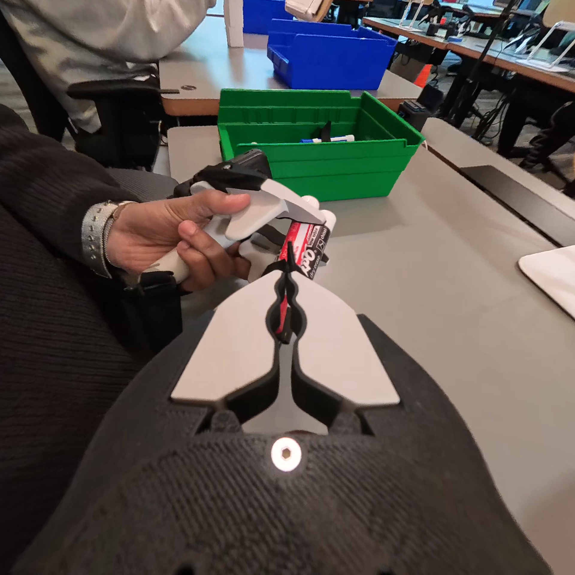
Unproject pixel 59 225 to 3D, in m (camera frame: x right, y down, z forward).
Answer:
(-0.197, -0.053, 0.208)

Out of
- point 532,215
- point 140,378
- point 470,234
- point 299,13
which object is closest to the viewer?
point 140,378

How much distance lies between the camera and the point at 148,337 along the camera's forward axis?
0.263 m

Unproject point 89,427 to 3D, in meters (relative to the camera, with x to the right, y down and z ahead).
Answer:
(-0.151, 0.106, 0.183)

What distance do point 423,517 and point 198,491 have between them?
0.041 meters

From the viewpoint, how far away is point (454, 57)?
8.335 feet

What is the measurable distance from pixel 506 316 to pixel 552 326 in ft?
0.181

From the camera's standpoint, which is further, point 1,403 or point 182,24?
point 182,24

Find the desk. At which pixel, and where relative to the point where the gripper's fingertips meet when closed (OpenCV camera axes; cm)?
(435, 295), offset (19.4, 1.8, 16.8)

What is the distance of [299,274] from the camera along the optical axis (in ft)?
0.404

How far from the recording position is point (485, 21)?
11.351 feet

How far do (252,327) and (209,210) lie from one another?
5.59 inches

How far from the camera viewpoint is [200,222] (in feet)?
0.685

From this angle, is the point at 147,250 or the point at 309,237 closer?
the point at 309,237

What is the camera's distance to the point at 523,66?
1287 millimetres

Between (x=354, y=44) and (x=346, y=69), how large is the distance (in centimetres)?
4.8

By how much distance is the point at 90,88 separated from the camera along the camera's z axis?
63.7 cm

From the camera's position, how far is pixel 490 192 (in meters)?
0.486
